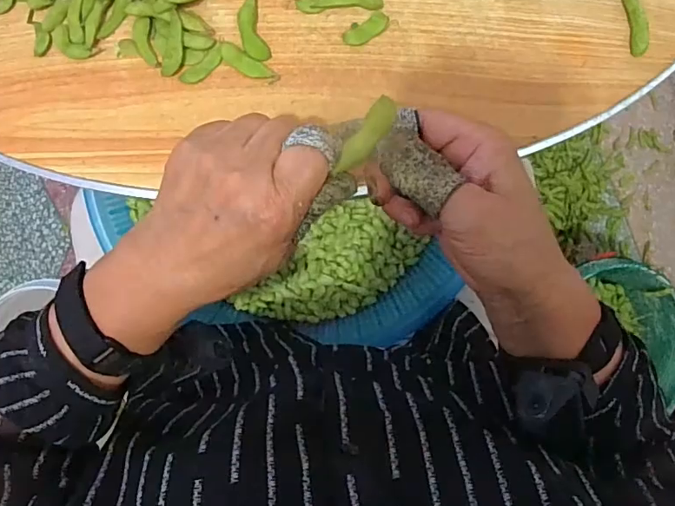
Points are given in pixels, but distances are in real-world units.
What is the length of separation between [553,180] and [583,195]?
8.4 centimetres

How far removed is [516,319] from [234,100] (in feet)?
0.706

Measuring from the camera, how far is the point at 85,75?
1.051ft

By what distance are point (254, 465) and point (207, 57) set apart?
0.809 feet

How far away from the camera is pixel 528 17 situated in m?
0.332

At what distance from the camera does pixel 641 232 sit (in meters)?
1.081

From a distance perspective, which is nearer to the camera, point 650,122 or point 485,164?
point 485,164

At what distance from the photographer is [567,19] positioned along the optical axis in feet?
1.090

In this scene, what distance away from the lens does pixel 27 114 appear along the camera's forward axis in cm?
32.2

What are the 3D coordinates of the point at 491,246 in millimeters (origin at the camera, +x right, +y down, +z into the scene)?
(67, -2, 228)

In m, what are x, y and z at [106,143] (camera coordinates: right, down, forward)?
(-0.153, -0.069, 0.324)

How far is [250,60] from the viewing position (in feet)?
1.059

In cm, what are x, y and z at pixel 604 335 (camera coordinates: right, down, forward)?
(14.6, 5.0, 26.7)

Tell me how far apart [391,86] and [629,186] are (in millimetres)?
987

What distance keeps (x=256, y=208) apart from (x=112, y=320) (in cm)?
9.8

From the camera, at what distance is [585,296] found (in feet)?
0.842

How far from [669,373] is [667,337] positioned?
6.1 centimetres

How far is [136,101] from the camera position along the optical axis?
0.323 meters

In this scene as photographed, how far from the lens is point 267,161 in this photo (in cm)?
23.1
